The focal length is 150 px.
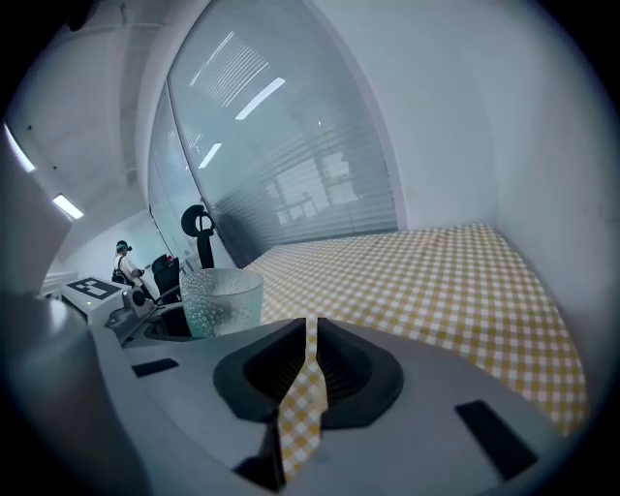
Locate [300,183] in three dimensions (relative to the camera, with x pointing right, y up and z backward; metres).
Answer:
(-0.036, 0.227, -0.492)

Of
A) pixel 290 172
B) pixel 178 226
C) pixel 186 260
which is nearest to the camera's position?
pixel 290 172

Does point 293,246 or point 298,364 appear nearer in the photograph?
point 298,364

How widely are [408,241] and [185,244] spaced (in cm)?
233.4

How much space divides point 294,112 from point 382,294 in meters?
0.545

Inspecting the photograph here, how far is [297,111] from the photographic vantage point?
13.99 inches

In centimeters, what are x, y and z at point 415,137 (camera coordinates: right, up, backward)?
(24.3, 25.9, -25.0)

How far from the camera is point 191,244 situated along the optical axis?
1471 millimetres

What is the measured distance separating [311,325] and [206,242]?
689mm

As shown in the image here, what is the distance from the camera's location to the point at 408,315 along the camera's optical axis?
16.4 centimetres

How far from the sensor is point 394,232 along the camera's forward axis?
37.6cm

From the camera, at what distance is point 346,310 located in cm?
21.6

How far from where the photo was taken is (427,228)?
32.9 centimetres

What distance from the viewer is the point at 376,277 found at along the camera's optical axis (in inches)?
10.10

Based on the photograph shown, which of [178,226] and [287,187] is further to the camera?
[178,226]

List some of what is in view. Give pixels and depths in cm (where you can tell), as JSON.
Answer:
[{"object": "thin yellow-checked cloth", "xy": [309, 388]}, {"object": "cup", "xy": [221, 299], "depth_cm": 9.6}]

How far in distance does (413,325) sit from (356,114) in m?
0.468

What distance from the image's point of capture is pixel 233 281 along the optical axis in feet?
0.474
